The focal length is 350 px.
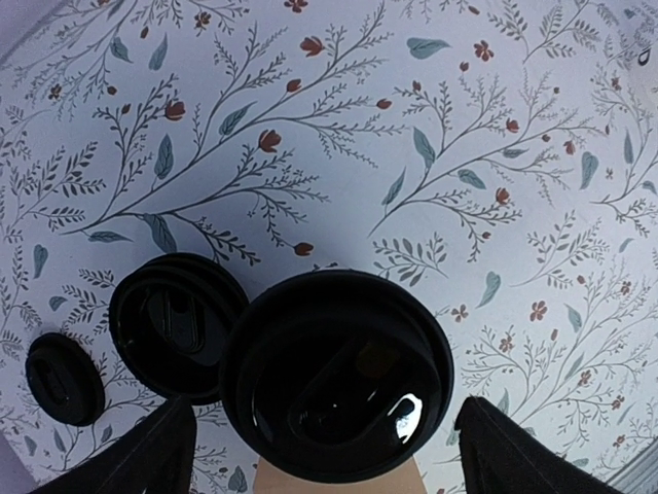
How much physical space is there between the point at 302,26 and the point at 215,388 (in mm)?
244

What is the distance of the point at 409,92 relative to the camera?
21.9 centimetres

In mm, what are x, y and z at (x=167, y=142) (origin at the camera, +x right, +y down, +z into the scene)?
(-111, -70, 222)

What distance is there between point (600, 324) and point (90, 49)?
0.490 metres

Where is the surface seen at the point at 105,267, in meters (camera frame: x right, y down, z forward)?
(-0.166, 0.019, 0.229)

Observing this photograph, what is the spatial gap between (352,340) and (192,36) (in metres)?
0.237

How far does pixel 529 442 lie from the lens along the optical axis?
6.3cm

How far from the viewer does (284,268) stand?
0.229 m

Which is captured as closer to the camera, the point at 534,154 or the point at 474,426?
the point at 474,426

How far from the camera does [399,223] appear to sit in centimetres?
22.6

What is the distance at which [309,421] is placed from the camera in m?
0.109

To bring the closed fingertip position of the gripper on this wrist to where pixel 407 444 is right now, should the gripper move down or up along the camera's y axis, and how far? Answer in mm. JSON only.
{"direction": "down", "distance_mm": 22}

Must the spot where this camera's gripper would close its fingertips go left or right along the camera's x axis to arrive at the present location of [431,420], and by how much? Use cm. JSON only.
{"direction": "right", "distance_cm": 3.7}

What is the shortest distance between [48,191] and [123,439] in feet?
0.836

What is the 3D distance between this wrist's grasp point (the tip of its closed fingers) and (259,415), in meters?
0.029

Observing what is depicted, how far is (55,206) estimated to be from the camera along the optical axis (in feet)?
0.737

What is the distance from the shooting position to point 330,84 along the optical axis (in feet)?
0.718

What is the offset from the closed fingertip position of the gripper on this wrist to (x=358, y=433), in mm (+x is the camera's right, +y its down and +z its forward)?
(11, 15, 16)

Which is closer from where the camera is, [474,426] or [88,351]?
[474,426]

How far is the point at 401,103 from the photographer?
220 millimetres

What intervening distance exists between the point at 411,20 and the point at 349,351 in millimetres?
230

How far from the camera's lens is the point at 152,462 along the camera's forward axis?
67 millimetres

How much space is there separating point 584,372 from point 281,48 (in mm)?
359

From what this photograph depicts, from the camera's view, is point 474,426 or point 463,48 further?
point 463,48

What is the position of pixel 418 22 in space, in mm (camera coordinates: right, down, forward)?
(67, -160, 215)
